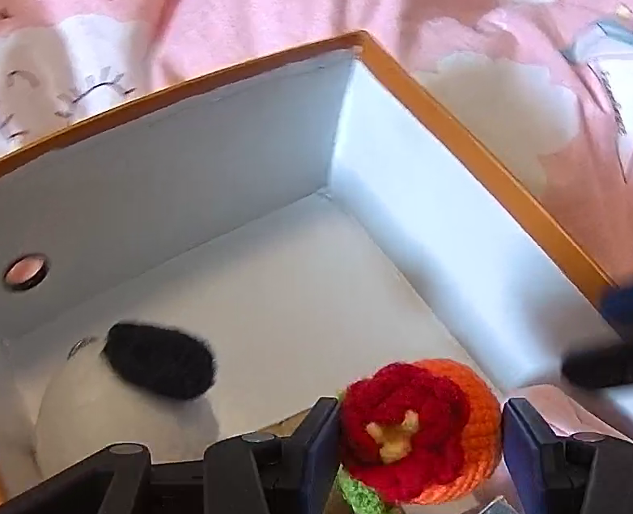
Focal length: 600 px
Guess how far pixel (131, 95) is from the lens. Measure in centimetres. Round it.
37
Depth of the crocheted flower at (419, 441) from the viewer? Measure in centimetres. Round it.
14
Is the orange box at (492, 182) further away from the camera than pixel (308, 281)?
no
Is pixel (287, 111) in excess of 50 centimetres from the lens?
no
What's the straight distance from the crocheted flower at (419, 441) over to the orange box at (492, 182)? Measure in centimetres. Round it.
14
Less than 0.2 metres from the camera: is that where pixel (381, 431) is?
yes
